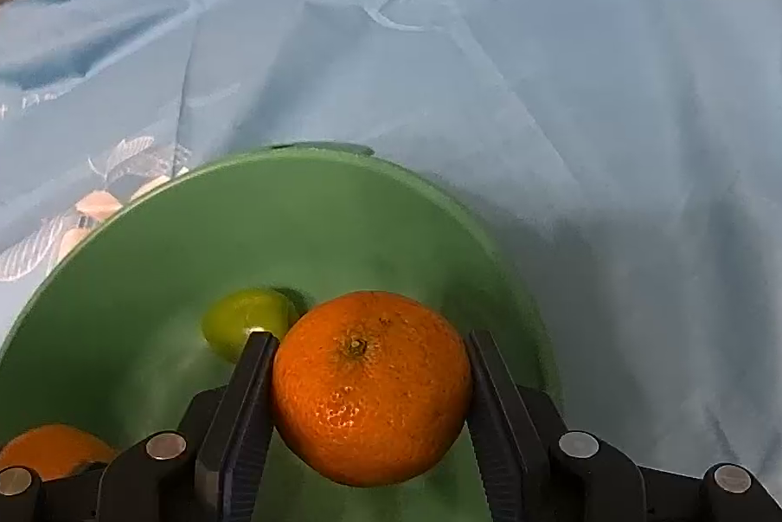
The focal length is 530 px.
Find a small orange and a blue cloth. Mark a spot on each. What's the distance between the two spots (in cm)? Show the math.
Small orange: pixel (372, 370), depth ≈ 9.4 cm
Blue cloth: pixel (752, 164), depth ≈ 21.4 cm
Gap in the image plane ≈ 19.4 cm
Depth gap = 21.4 − 9.4 = 12.0 cm
Distance = √(gap in the image plane² + depth gap²) = √(19.4² + 12.0²) = 22.8 cm
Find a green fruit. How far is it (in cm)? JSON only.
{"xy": [256, 308], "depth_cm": 21.3}
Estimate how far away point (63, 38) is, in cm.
47.4
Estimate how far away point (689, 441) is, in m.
0.152
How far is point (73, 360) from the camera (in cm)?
19.8
